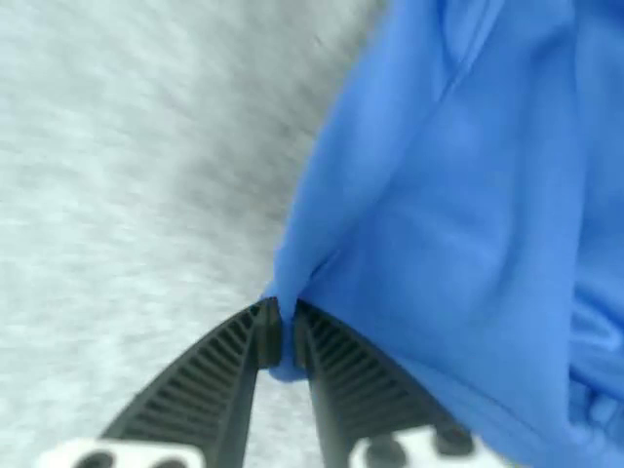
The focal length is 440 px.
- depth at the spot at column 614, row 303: 15 centimetres
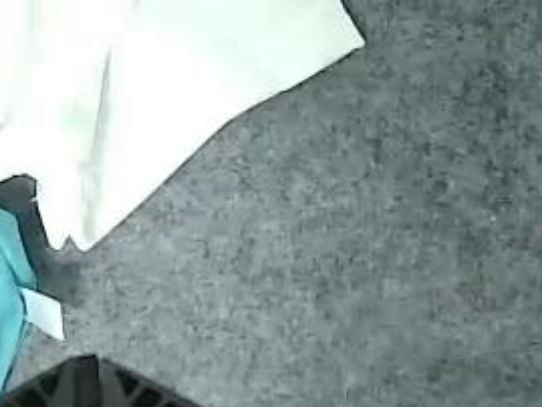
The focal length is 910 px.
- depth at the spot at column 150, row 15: 24 centimetres
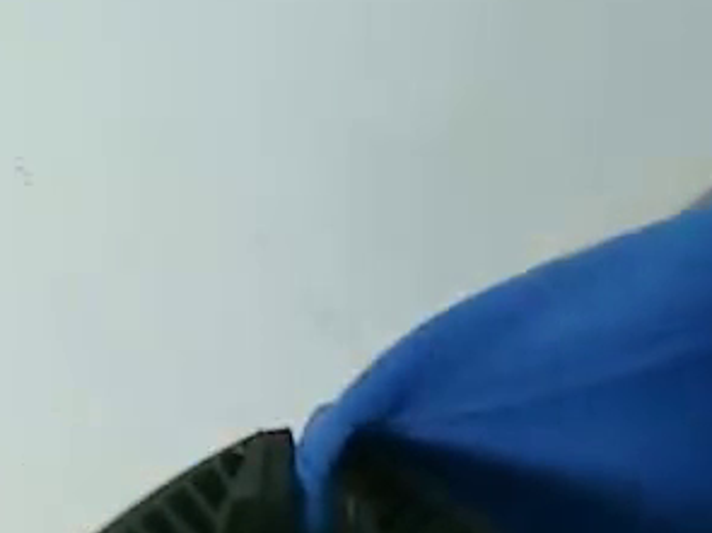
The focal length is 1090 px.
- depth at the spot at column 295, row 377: 31 centimetres
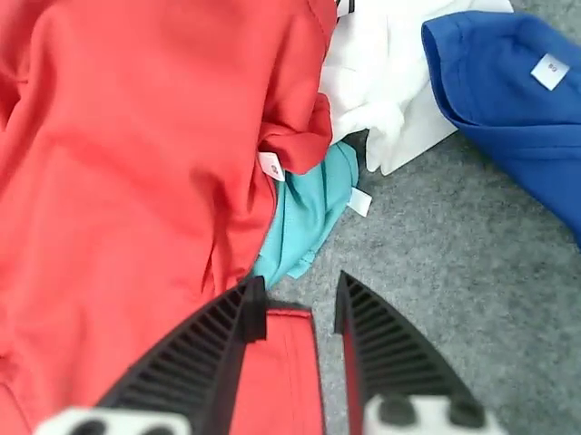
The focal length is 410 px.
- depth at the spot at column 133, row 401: 8 centimetres
